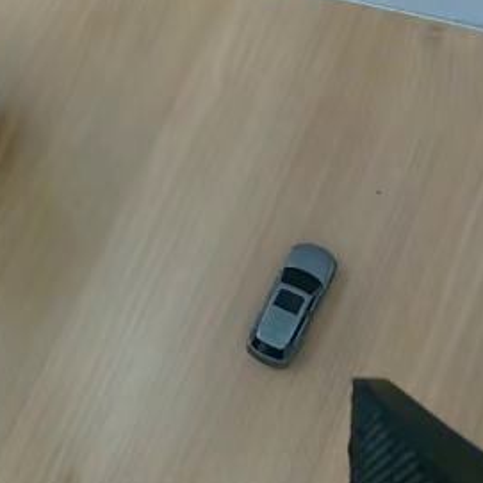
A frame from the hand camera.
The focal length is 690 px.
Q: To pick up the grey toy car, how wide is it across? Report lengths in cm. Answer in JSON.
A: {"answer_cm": 2.3}
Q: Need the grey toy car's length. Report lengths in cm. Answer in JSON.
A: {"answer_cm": 6.8}
